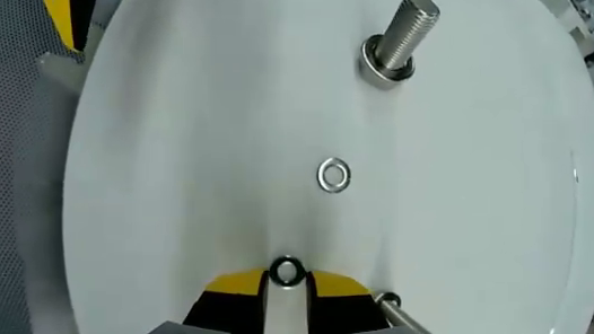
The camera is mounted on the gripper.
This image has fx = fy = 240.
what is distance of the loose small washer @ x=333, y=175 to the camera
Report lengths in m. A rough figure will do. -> 0.13 m
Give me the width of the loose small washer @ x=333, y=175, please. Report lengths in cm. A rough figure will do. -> 2 cm
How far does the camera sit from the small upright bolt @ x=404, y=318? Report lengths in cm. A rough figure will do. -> 9 cm
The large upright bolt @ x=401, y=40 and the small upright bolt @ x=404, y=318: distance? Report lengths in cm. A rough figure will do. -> 14 cm
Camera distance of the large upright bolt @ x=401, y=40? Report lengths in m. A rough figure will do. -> 0.10 m
